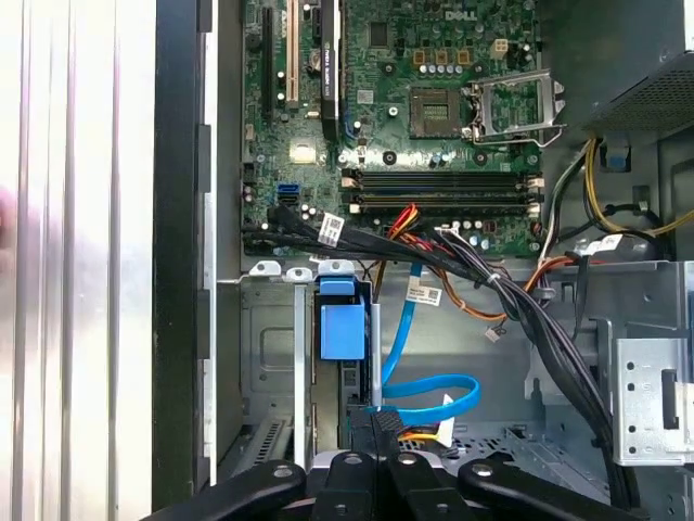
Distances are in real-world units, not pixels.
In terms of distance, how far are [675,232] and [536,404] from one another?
0.582 ft

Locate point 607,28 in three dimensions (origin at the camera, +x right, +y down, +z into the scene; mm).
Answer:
(171, -153, 276)

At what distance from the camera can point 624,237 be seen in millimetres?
267

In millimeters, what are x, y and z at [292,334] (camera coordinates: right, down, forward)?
(-44, 58, 361)

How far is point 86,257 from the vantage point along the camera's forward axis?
0.365m

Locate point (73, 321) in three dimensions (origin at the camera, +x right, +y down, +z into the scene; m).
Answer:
(-0.231, 0.048, 0.364)

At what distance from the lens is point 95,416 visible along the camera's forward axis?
361 mm

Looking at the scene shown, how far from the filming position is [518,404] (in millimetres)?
364

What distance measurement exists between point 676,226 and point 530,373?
151mm

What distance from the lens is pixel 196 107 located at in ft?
0.640

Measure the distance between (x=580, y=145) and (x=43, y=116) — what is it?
461 mm

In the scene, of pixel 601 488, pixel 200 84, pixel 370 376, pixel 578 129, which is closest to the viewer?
pixel 200 84

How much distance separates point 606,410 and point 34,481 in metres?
0.436

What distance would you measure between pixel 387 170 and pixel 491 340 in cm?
16.6

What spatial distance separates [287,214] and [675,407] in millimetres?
242

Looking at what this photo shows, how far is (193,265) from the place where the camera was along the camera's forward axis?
0.191m

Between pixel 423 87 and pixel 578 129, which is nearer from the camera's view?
pixel 578 129

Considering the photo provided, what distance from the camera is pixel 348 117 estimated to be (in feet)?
1.156

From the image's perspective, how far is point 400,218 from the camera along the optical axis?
28.9cm

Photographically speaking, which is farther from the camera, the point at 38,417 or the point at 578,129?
the point at 38,417

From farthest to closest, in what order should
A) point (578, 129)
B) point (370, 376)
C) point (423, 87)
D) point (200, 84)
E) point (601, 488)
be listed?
point (423, 87) > point (578, 129) > point (601, 488) > point (370, 376) > point (200, 84)

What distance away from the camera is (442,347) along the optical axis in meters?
0.365

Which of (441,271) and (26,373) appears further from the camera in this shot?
(26,373)
